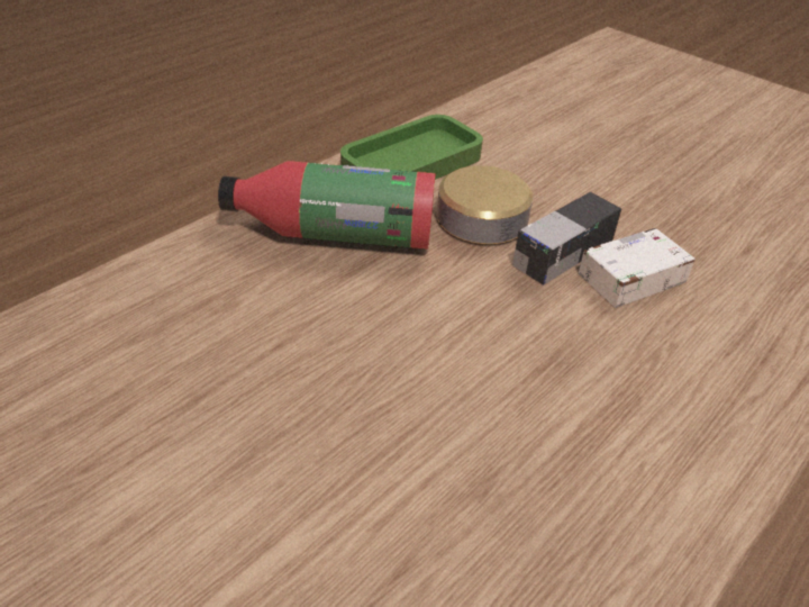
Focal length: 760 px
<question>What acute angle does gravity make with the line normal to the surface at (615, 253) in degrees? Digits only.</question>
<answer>0</answer>
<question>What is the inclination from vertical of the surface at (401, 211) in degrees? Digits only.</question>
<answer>29</answer>
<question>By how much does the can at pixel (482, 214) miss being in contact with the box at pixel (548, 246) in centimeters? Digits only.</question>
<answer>2.1</answer>
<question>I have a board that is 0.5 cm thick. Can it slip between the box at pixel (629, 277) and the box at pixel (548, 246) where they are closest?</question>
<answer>yes</answer>
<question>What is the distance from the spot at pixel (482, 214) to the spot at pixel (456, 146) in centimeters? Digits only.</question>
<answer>16.5</answer>
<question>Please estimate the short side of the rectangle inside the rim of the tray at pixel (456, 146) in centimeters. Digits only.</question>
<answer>6.3</answer>
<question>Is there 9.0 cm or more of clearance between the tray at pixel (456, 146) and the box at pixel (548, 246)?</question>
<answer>yes</answer>
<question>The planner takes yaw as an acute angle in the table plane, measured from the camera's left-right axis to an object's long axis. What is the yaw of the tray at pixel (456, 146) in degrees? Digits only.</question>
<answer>39</answer>
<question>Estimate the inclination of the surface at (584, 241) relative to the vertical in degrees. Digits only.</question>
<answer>0</answer>
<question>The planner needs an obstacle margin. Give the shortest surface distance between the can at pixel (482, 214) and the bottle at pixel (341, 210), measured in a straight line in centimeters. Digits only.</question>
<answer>0.5</answer>
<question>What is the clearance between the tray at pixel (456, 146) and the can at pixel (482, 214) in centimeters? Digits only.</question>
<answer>3.6</answer>
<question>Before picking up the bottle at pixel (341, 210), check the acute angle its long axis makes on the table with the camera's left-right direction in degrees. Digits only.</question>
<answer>5</answer>
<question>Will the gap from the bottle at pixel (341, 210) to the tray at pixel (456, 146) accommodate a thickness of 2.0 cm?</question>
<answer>yes</answer>
